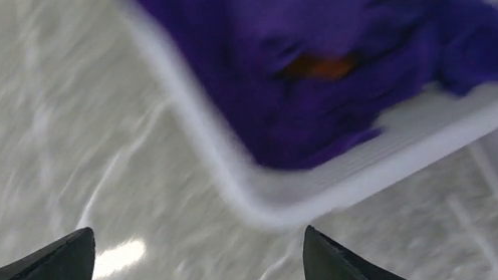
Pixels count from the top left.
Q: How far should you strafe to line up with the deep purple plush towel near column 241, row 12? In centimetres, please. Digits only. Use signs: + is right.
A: 2.5
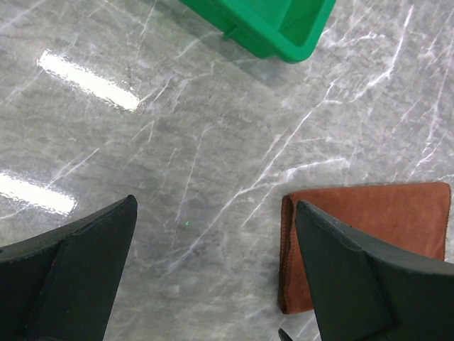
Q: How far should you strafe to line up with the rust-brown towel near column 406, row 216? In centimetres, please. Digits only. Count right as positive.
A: 26.1
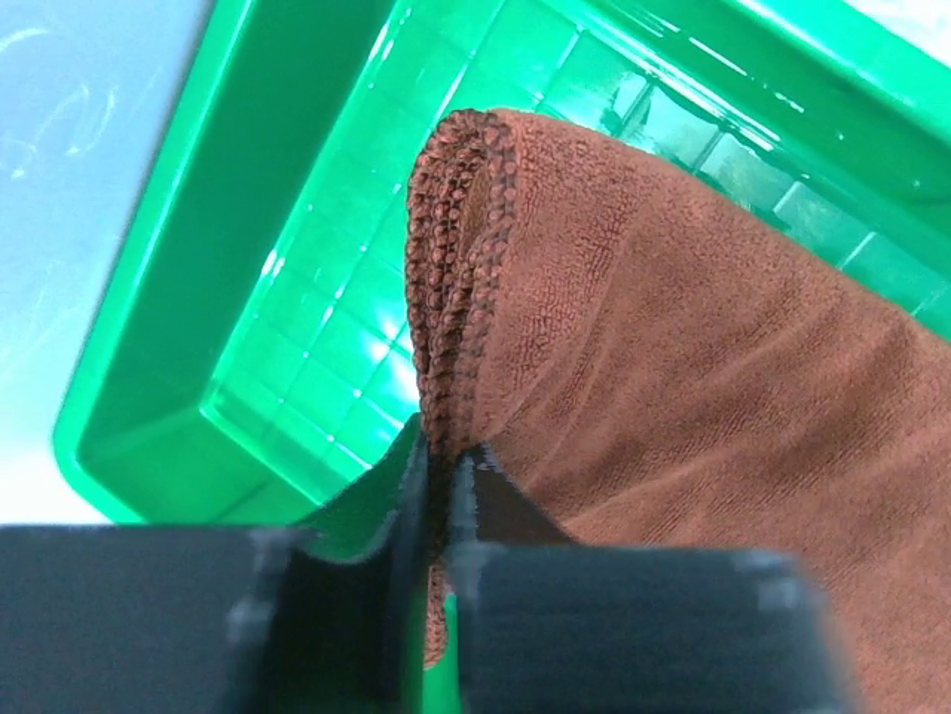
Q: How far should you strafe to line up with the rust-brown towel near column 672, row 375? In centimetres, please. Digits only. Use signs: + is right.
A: 6.5
